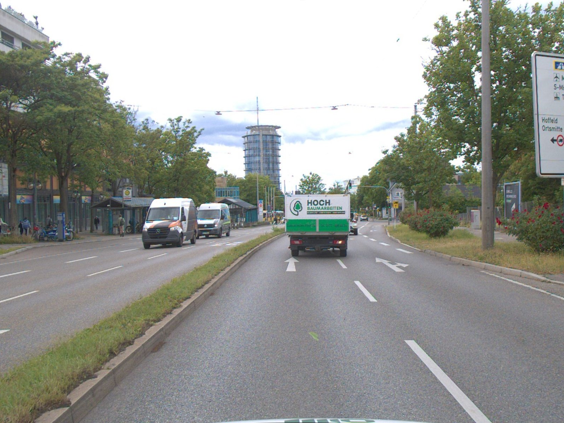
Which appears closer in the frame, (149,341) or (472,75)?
(149,341)

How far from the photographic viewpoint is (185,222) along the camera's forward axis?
31296mm

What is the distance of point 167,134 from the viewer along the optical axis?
3053 inches

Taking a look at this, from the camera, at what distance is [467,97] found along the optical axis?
19872mm

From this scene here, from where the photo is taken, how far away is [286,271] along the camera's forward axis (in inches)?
594

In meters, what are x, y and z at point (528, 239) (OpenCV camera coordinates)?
(7.33, 0.80, 16.68)

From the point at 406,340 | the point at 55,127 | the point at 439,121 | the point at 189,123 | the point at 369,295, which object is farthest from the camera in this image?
the point at 189,123

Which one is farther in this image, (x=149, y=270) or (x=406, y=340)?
(x=149, y=270)

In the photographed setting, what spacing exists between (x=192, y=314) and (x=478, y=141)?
16955 millimetres

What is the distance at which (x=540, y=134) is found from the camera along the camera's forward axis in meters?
14.1

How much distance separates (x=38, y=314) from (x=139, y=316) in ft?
9.47

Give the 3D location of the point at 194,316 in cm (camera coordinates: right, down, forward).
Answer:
(-130, 149, 854)

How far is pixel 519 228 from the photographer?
668 inches

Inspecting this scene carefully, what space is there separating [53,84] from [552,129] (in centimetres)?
3211

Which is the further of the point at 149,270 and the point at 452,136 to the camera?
the point at 452,136

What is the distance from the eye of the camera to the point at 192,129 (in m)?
76.2

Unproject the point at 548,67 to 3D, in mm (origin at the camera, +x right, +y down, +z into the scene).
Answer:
(6767, -3481, 14219)

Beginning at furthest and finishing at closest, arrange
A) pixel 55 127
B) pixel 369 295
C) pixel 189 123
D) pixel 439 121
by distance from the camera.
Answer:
1. pixel 189 123
2. pixel 55 127
3. pixel 439 121
4. pixel 369 295

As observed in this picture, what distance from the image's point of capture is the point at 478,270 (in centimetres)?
1497

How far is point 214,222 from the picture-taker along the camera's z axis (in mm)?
42860

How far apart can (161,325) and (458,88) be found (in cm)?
1699

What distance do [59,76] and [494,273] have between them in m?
30.5

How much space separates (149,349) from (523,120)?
17367mm
